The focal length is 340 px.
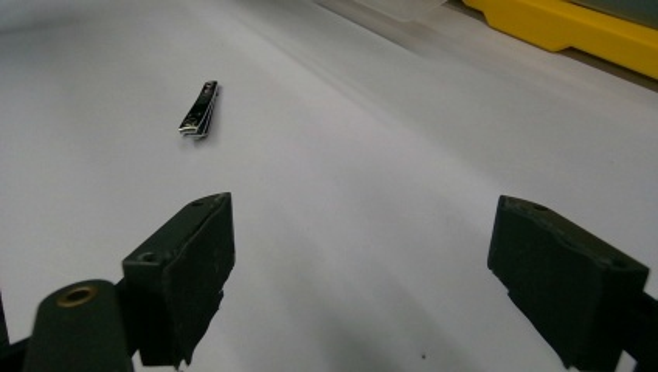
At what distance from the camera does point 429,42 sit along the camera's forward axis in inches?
9.40

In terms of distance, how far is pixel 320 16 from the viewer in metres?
0.28

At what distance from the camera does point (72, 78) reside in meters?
0.26

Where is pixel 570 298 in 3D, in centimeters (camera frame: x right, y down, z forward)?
(4.8, 2.2, 6.6)

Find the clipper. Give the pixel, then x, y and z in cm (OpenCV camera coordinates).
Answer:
(199,109), at (-7.9, -4.7, 20.6)

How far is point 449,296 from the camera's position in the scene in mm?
133

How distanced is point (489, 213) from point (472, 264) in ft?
0.09

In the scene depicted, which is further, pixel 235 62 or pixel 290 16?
pixel 290 16

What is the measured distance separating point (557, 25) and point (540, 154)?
98 millimetres

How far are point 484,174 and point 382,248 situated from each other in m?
0.07

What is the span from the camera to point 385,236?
15.2 centimetres

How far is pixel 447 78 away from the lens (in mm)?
213

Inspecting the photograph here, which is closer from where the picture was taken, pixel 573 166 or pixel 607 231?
pixel 607 231

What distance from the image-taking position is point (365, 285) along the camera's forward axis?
139mm

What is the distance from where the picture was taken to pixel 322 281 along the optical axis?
0.467ft

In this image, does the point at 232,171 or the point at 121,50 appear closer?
the point at 232,171

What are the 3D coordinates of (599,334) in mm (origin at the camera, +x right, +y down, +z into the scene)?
(50, 28, 62)

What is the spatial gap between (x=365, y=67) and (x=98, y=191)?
0.18 metres
